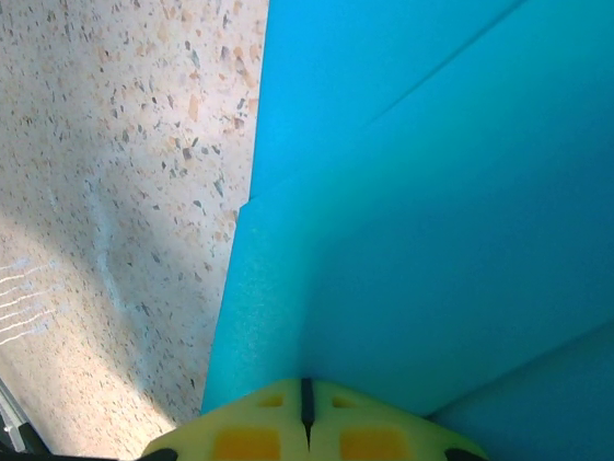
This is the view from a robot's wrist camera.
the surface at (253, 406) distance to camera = 0.08 m
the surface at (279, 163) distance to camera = 0.08 m
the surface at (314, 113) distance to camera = 0.07 m
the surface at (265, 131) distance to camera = 0.08 m
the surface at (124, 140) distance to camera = 0.12 m
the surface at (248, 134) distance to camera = 0.08 m
